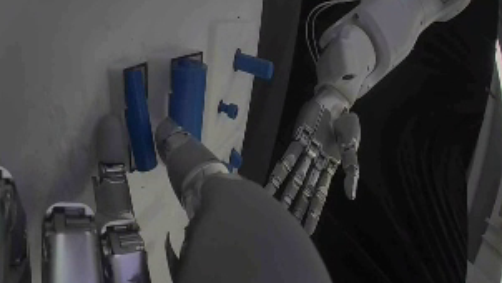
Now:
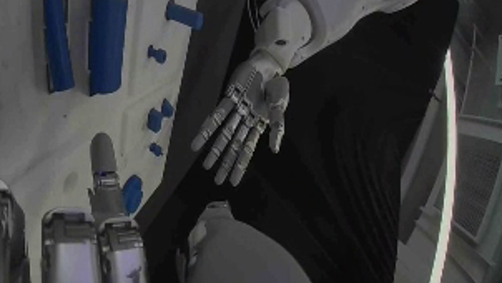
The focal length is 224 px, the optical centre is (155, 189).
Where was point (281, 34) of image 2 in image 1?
[348, 68]
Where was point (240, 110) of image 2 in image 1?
[309, 153]
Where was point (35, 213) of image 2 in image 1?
out of view
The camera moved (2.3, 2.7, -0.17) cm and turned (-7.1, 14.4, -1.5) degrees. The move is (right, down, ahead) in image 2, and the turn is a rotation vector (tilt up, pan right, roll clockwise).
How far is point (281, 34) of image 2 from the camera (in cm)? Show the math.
Match in image 1: (348, 68)
Lens distortion: too large to triangulate
Depth by eye: about 29.6 cm
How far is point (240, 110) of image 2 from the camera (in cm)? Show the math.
Match in image 1: (309, 153)
Lens distortion: too large to triangulate
Depth by eye: about 33.5 cm
